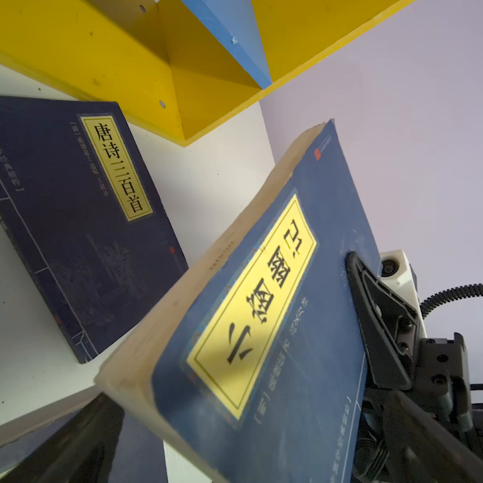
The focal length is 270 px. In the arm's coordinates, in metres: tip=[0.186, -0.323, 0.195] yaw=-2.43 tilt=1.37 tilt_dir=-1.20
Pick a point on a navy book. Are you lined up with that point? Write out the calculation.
Navy book: at (53, 159)
Spot straight below the gripper: (10, 438)
Error right in the image ~ -0.068 m (as if seen from straight overhead; perspective puts the point's pixel right of the landing spot)
Error up in the image ~ 0.167 m
Image right, in the arm's axes = (cos(yaw), sin(yaw)) = (cos(-2.43), sin(-2.43)) = (-0.757, -0.653)
Image up, in the arm's axes = (-sin(yaw), cos(yaw)) = (0.653, -0.757)
Move = error right * image right + error up * image up = -0.068 * (-0.757, -0.653) + 0.167 * (0.653, -0.757) = (0.161, -0.082) m
Target = tip + move = (0.186, -0.323) + (0.161, -0.082) = (0.347, -0.405) m
Distance to move = sqrt(0.161**2 + (-0.082)**2) = 0.181 m
Lined up (within 0.02 m)? 0.181 >= 0.02, so no
